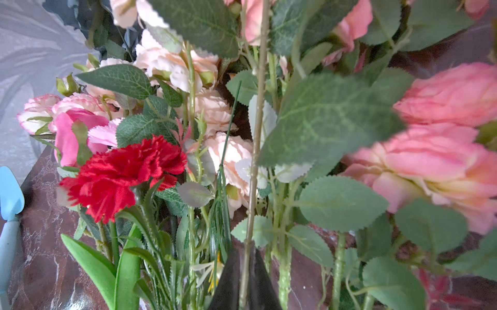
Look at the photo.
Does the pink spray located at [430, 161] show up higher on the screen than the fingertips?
yes

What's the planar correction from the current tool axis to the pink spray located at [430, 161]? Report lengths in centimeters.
9 cm to the right, 5 cm up

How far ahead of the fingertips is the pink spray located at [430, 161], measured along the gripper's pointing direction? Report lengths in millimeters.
14 mm

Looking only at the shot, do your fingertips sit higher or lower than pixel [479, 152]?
lower

